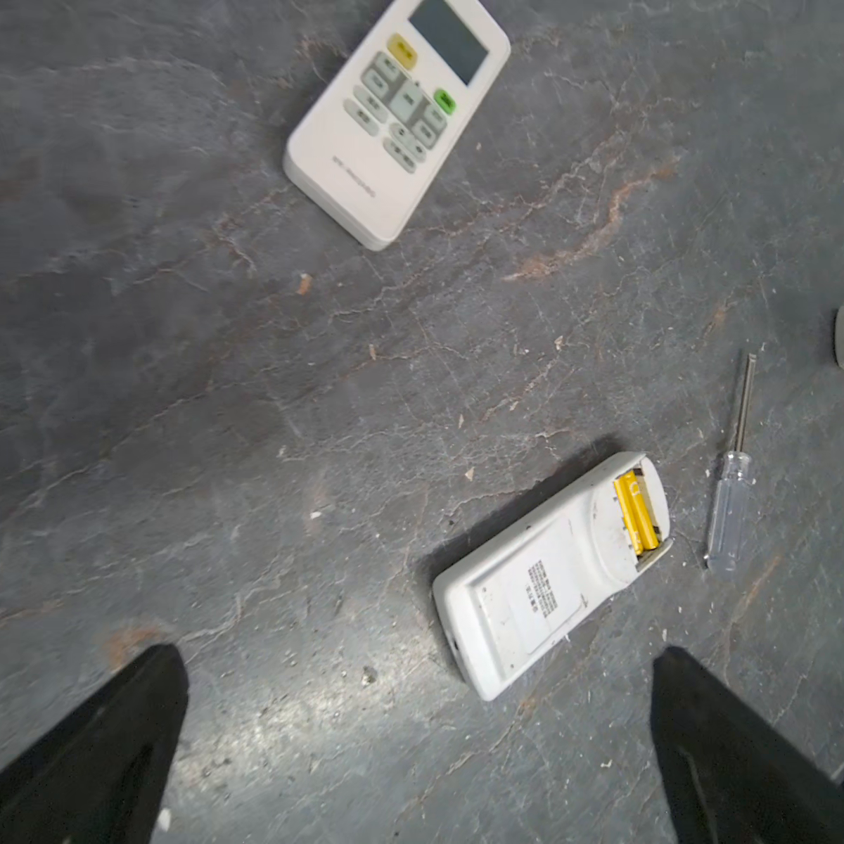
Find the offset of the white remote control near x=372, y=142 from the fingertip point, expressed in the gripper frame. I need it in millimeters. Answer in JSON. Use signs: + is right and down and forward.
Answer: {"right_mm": -14, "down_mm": -92, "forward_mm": 163}
